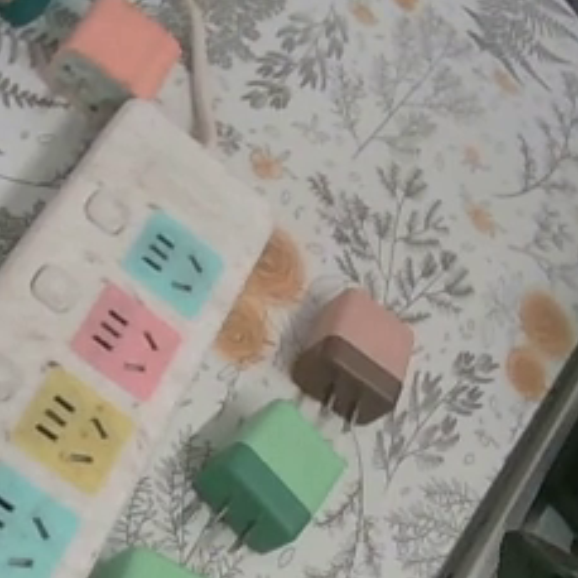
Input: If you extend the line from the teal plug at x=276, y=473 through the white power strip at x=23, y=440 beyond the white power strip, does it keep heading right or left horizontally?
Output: Left.
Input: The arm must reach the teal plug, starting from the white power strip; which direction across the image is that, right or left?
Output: Right.
